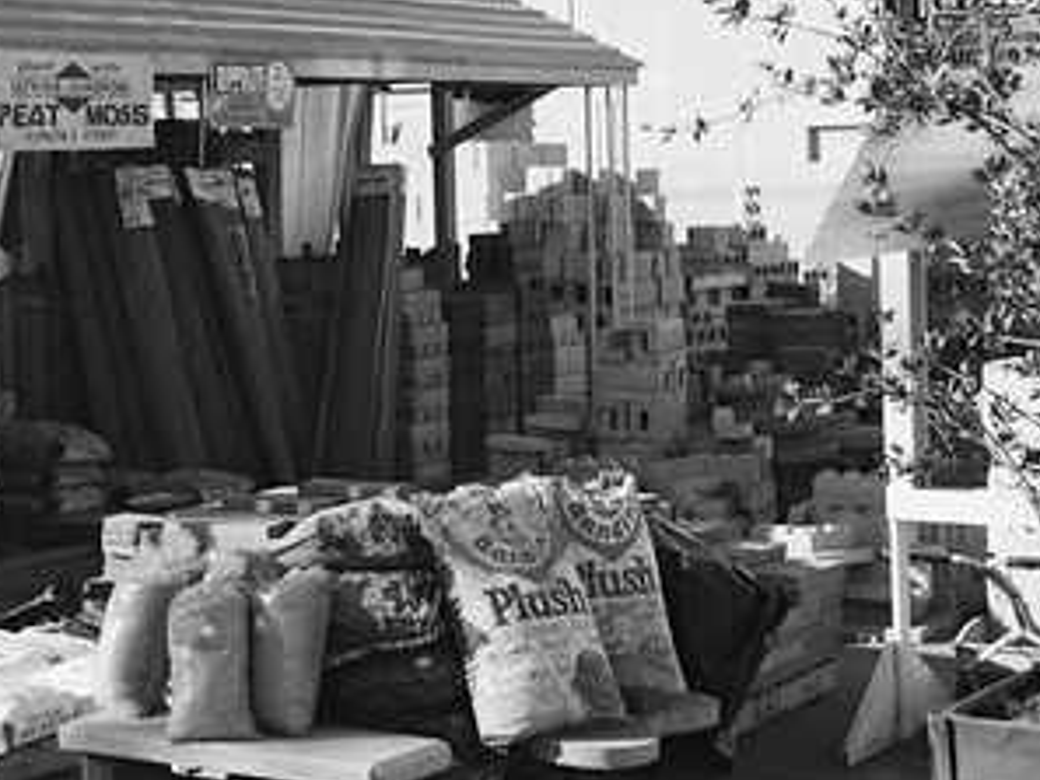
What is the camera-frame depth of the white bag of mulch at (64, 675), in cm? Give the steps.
Opposite edges: (30, 675), (99, 675)
Real span across the line of sight ~ 26.5 cm
Apparent span = 99 - 30 = 69 px
Focal length ~ 2310 px
Distance from the camera = focal length * real span / apparent span = 2310 * 26.5 / 69 = 887.2 cm
